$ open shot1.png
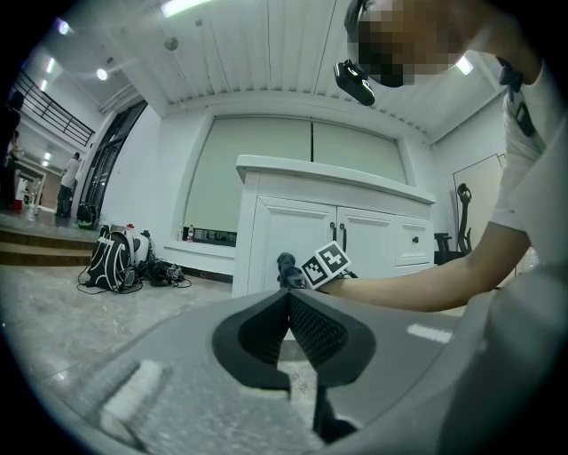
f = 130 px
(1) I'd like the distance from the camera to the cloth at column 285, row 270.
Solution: Somewhere near 38 centimetres.
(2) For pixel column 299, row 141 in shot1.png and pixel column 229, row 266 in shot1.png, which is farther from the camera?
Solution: Pixel column 299, row 141 in shot1.png sits farther back.
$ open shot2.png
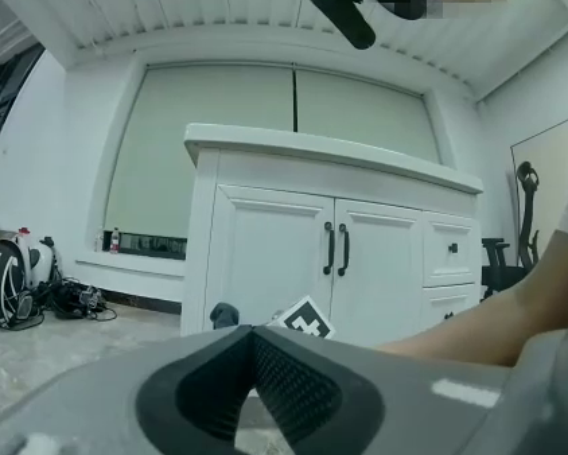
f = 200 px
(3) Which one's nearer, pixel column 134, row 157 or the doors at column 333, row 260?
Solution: The doors at column 333, row 260, it seems.
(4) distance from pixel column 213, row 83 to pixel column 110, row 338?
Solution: Roughly 232 centimetres in a straight line.
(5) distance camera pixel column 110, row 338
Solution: Estimated at 71 centimetres.
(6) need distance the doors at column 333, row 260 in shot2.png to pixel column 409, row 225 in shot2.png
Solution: Around 26 centimetres.
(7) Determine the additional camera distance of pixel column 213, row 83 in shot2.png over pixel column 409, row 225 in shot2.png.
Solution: My estimate is 122 centimetres.
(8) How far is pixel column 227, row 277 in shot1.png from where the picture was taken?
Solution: 132 centimetres from the camera.
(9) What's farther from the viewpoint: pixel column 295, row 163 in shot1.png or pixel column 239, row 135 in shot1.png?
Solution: Pixel column 239, row 135 in shot1.png is farther.
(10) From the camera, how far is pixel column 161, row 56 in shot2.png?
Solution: Approximately 159 centimetres.
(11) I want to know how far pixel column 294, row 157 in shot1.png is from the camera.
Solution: Roughly 177 centimetres.
